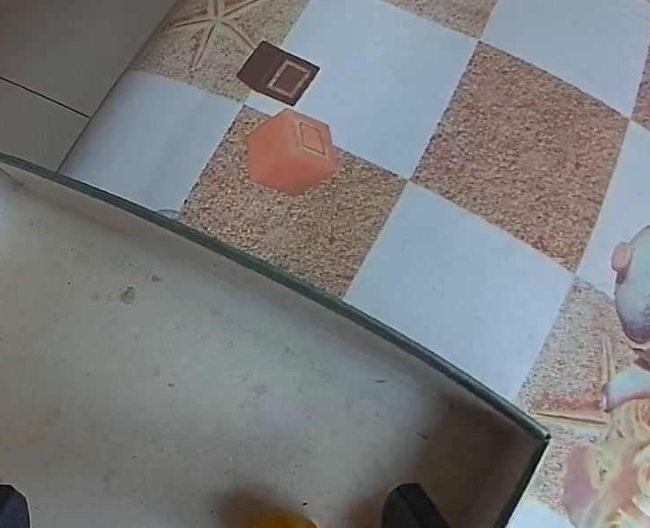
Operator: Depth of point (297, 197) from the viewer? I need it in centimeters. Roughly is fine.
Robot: Around 18 centimeters
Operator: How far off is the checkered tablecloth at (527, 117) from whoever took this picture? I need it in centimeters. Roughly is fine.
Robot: Around 18 centimeters
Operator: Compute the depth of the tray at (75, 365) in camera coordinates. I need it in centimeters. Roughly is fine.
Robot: Around 17 centimeters
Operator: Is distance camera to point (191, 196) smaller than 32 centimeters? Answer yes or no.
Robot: Yes
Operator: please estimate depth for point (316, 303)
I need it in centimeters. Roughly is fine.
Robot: Around 14 centimeters
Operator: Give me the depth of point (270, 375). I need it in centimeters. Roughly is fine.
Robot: Around 17 centimeters
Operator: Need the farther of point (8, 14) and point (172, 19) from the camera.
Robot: Point (8, 14)
